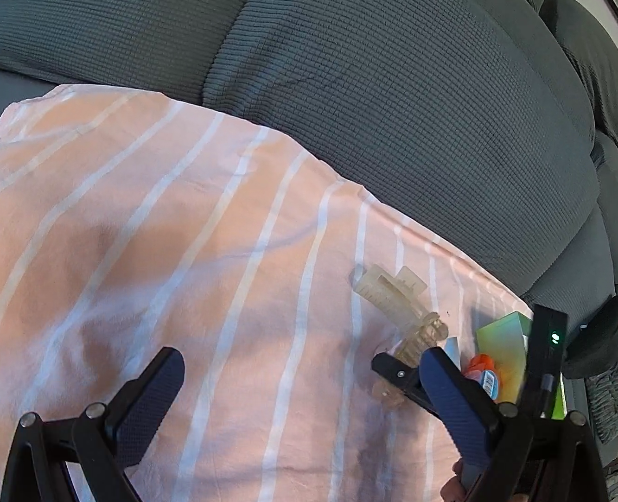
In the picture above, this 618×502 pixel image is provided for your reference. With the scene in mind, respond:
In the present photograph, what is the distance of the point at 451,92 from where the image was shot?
26.0 centimetres

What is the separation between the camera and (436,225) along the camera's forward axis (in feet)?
1.171

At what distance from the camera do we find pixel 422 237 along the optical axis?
36.1 cm

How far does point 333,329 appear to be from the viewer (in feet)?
0.772

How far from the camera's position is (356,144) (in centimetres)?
30.2

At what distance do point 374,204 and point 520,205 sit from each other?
0.737 ft

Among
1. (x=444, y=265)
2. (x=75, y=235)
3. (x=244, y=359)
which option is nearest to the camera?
(x=75, y=235)

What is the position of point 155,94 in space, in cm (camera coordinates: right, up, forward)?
(-16.7, 17.5, 24.6)

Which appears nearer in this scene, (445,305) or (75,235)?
(75,235)

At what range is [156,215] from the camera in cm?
18.3

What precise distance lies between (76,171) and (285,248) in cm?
18.8

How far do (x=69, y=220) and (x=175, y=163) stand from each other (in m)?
0.107

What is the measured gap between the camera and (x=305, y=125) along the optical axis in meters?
0.294

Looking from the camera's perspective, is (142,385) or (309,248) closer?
(142,385)

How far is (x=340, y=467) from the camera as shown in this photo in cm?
16.7

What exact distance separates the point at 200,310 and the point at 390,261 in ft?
0.728

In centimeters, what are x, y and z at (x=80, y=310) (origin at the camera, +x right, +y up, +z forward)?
(-13.0, -3.2, 12.1)

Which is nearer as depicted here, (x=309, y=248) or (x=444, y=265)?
(x=309, y=248)

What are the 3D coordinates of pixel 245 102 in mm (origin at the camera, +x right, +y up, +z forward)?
(-69, 166, 281)

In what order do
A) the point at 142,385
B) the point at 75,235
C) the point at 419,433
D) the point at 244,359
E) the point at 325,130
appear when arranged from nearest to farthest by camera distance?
1. the point at 142,385
2. the point at 75,235
3. the point at 244,359
4. the point at 419,433
5. the point at 325,130

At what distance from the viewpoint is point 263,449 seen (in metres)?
0.152

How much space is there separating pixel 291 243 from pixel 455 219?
23.3 cm

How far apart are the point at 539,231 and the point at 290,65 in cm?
43.5
